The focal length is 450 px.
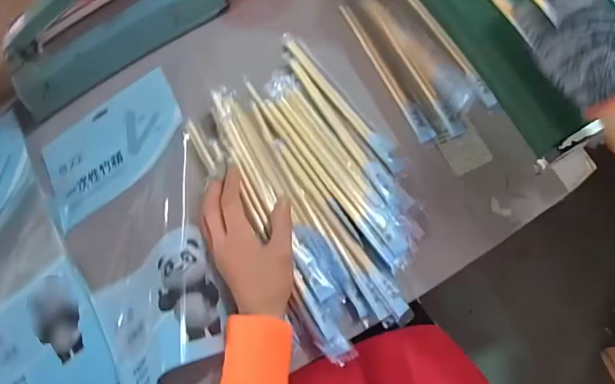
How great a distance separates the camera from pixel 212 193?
0.427 metres

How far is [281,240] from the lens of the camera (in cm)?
40.4

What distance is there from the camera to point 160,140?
486 mm

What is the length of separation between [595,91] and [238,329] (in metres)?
0.347

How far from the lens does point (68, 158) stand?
0.498m

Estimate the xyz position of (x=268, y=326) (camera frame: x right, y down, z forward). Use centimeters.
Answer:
(-3.6, 11.1, 36.4)

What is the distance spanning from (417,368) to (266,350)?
0.181m

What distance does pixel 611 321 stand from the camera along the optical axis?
0.835 meters

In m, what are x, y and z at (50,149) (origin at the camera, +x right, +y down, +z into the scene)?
(-0.335, -0.044, 0.505)

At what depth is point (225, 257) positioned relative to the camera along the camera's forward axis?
15.87 inches

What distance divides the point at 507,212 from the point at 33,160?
22.64 inches

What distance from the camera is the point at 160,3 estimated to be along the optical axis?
1.599ft

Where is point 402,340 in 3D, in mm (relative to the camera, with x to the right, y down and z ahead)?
(97, 163, 464)

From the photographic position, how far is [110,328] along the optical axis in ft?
1.372

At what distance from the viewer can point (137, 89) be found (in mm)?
515
